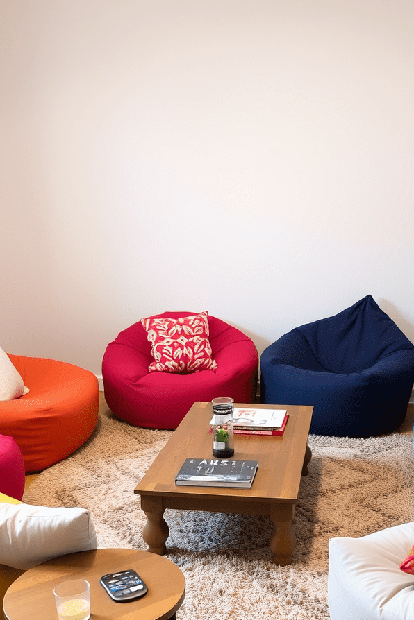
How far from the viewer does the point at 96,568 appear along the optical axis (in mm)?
2199

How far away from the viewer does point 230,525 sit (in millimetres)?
3321

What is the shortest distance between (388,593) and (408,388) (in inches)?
96.0

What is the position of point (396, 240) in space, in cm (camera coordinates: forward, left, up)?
(482, -127, 46)

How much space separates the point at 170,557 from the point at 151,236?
2.66m

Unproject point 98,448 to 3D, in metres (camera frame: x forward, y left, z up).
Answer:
(4.32, 0.64, -0.83)

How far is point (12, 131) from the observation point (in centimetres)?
525

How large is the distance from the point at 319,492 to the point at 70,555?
5.40 feet

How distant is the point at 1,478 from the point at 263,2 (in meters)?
3.36

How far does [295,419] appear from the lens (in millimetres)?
3705

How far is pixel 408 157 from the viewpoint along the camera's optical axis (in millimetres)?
4718

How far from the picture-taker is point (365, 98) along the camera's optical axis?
472 cm

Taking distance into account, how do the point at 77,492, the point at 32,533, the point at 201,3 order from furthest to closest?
the point at 201,3 > the point at 77,492 > the point at 32,533

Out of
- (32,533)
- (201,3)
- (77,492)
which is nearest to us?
(32,533)

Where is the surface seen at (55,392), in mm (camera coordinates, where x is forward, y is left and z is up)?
(4331, 895, -491)

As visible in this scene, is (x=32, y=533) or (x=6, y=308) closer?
(x=32, y=533)

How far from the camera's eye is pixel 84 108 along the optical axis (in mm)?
5121

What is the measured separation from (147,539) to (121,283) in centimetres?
255

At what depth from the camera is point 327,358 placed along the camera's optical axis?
485cm

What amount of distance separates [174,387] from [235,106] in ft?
6.33

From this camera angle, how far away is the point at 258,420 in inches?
141

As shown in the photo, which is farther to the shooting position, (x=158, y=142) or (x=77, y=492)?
(x=158, y=142)
